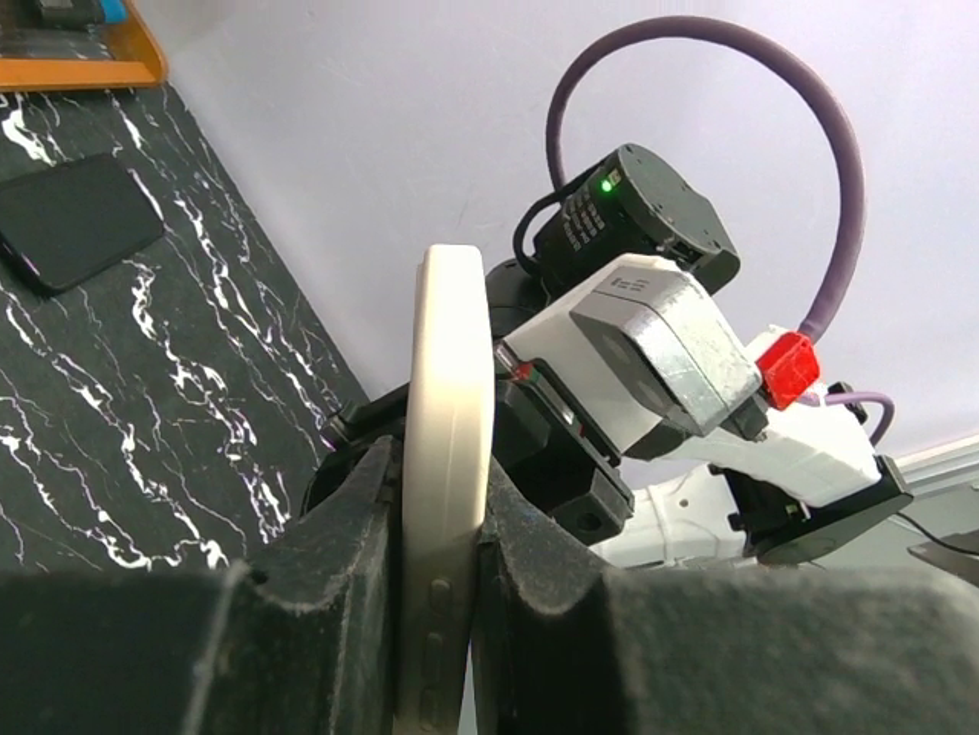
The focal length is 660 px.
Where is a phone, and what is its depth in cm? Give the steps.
Position in the image: (66, 218)
Opposite edges: (40, 172), (96, 272)
Apparent size = sqrt((96 - 40)^2 + (272 - 172)^2) = 115 px
Real size ≈ 7.8 cm
Distance = focal length * real size / apparent size = 660 * 7.8 / 115 = 44.8 cm
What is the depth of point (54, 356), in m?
0.417
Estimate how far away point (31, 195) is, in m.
0.441
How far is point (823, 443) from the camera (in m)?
0.409
